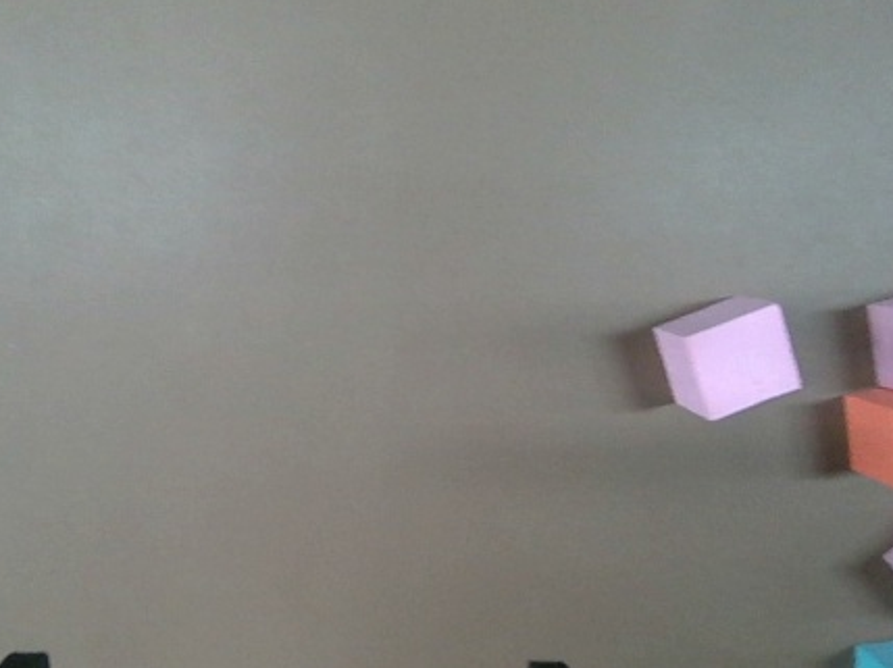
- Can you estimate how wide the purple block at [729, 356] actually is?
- ~79 millimeters
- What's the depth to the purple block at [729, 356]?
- ~525 millimeters
